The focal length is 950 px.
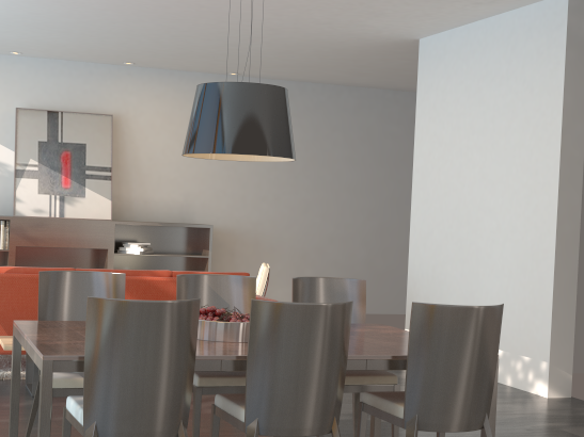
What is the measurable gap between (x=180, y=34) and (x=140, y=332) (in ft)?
21.4

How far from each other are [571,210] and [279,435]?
4.32 m

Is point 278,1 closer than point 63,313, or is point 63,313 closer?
point 63,313

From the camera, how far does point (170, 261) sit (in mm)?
12113

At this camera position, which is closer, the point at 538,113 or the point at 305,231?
the point at 538,113

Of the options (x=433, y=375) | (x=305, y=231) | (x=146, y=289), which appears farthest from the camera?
(x=305, y=231)

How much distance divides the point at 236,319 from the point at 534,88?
14.0 ft

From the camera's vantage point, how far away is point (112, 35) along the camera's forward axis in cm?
992

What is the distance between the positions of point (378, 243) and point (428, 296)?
4.19 metres

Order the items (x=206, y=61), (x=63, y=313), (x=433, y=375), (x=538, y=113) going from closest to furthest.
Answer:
(x=433, y=375), (x=63, y=313), (x=538, y=113), (x=206, y=61)

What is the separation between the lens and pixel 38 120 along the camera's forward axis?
11.4 metres

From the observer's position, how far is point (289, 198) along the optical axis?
12888 millimetres

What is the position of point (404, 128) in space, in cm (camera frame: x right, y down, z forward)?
(156, -127, 1353)

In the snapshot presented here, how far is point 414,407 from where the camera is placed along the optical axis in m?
4.32

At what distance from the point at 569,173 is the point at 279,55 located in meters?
4.28

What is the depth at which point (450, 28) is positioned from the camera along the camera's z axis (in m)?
9.04

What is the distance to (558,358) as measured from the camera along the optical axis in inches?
299

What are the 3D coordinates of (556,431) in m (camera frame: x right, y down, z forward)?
(1.72, 1.39, 6.35)

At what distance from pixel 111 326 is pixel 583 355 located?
6.32m

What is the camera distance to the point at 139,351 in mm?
3711

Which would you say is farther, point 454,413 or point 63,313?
point 63,313

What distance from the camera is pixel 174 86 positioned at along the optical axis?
12239mm

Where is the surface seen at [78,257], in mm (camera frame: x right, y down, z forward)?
(-2551, 466, 11140)
